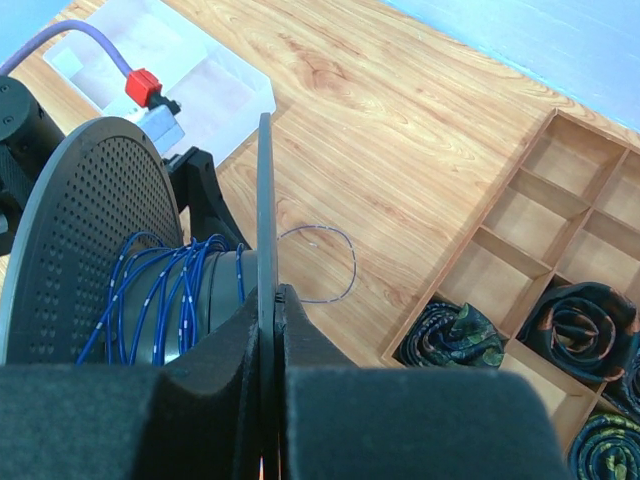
Of the two, the point at (470, 345) and the point at (59, 180), the one nearest the camera is the point at (59, 180).
Looking at the point at (48, 254) and the point at (218, 252), the camera sits closer to the point at (48, 254).
The point at (172, 299) sits one hundred fifty-nine millimetres from the camera.
